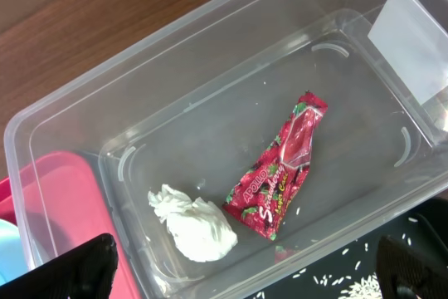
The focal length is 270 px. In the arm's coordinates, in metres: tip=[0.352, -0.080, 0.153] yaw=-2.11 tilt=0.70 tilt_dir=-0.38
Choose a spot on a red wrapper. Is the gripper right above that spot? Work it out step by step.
Red wrapper: at (260, 198)
Going straight down, the gripper lands at: (268, 232)
Error right in the picture ≈ -0.006 m
Error up in the picture ≈ 0.030 m
Picture right, in the arm's axes = (cos(yaw), sin(yaw)) = (cos(-2.11), sin(-2.11)) = (-0.513, -0.858)
Picture up, in the arm's axes = (-sin(yaw), cos(yaw)) = (0.858, -0.513)
Move = error right · picture right + error up · picture up = -0.006 · (-0.513, -0.858) + 0.030 · (0.858, -0.513) = (0.029, -0.010) m
Goal = tip + move = (0.352, -0.080) + (0.029, -0.010) = (0.381, -0.090) m
Length of the move = √(0.029² + (-0.010)²) = 0.031 m
Lined up (within 0.02 m)? 0.031 ≥ 0.02, so no
